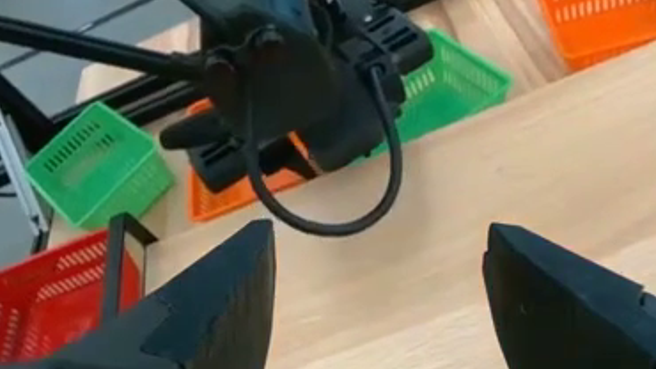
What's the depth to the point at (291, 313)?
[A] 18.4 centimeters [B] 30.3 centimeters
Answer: [B] 30.3 centimeters
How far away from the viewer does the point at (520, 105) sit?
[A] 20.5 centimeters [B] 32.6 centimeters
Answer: [B] 32.6 centimeters
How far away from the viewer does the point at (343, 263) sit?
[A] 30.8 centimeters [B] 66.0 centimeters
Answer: [A] 30.8 centimeters
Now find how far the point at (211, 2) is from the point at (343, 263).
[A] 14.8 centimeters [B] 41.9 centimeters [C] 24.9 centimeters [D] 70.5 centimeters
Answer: [A] 14.8 centimeters
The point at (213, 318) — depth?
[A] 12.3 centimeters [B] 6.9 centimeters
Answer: [B] 6.9 centimeters
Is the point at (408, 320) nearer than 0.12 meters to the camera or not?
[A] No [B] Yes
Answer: [A] No
